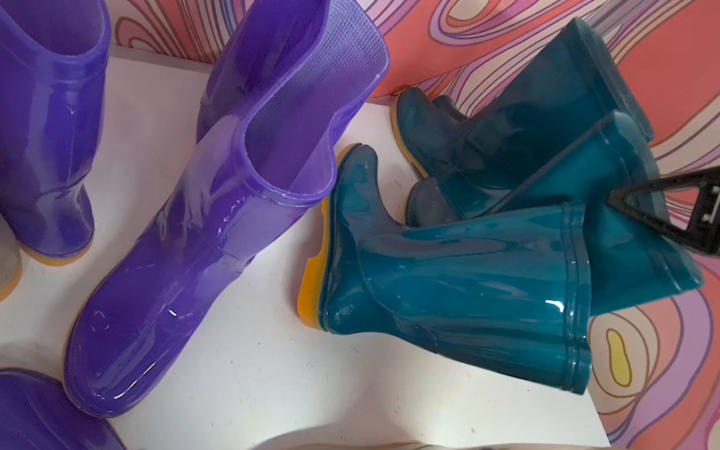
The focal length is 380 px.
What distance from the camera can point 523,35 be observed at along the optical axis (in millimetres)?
756

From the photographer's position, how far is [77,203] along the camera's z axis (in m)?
0.27

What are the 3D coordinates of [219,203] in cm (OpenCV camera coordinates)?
(-8.5, -1.2, 22.1)

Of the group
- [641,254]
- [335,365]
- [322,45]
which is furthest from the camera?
[335,365]

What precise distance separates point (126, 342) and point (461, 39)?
0.68m

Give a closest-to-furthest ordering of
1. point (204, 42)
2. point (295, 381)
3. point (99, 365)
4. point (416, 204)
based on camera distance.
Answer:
point (99, 365) < point (295, 381) < point (204, 42) < point (416, 204)

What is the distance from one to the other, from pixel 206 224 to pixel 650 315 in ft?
2.48

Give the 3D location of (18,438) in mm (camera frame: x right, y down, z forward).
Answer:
(-232, 136, 221)

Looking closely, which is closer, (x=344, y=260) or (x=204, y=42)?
(x=344, y=260)

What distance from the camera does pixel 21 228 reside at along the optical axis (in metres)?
0.27

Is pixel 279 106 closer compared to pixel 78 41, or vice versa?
pixel 78 41

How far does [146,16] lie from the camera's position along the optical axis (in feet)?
1.51

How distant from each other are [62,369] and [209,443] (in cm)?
14.5

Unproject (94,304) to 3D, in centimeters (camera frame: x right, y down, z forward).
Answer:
(-22.8, 6.4, 29.6)

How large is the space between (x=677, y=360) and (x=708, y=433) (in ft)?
0.35

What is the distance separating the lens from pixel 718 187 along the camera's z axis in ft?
1.13

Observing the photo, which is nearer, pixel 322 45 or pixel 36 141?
pixel 36 141

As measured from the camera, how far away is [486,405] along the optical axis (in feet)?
1.85

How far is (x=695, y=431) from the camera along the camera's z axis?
2.134 ft

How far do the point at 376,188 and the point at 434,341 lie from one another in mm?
213

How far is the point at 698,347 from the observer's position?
0.65 m

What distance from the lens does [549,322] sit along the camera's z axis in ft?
1.14

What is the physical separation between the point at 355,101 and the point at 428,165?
1.532ft
